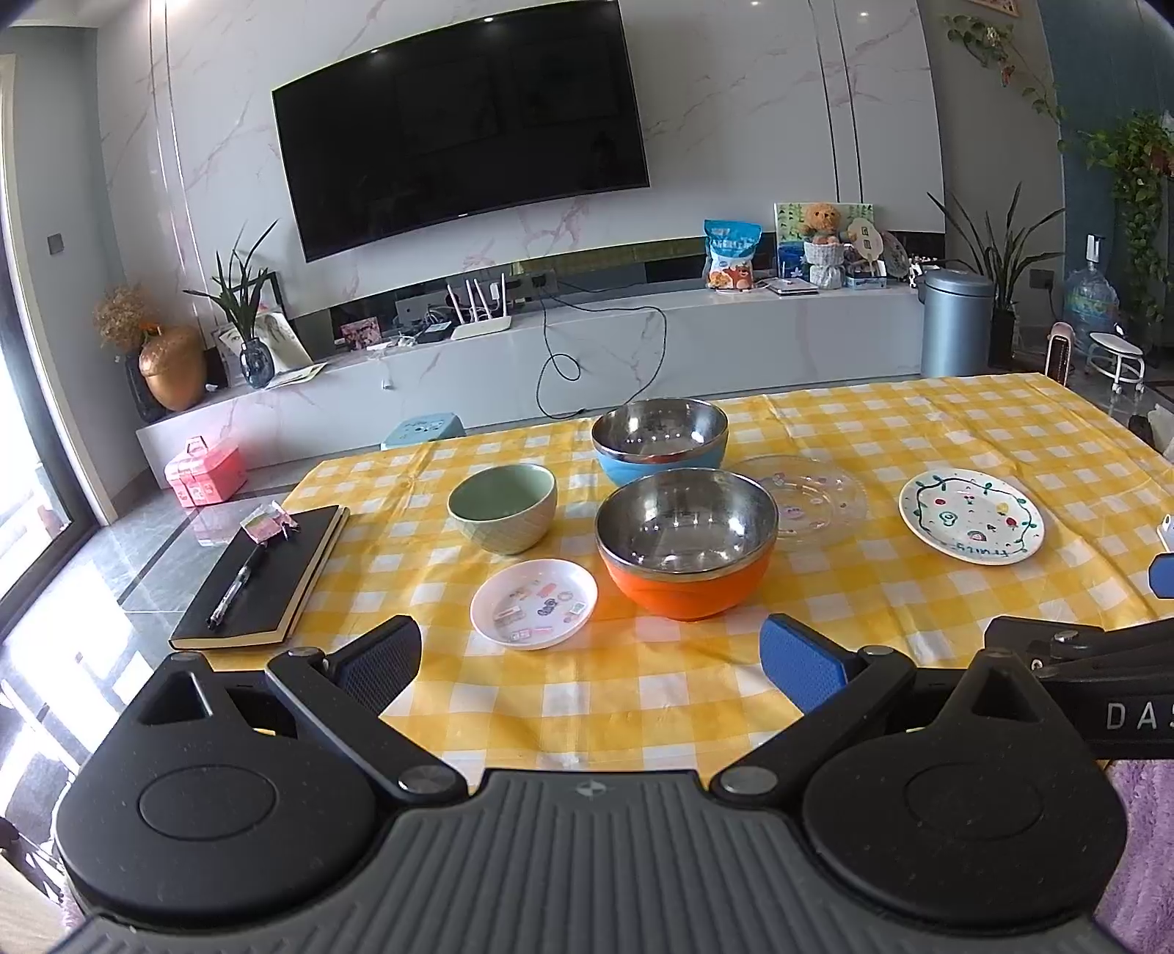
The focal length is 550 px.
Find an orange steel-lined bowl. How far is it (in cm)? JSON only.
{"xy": [687, 547], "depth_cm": 39.1}
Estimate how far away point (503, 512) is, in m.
0.51
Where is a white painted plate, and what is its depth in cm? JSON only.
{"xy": [971, 514], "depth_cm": 40.5}
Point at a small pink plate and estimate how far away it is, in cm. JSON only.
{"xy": [534, 604], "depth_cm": 41.6}
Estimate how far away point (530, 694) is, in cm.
34.2
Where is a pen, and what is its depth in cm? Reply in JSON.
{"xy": [229, 594], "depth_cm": 43.1}
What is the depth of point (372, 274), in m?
1.76
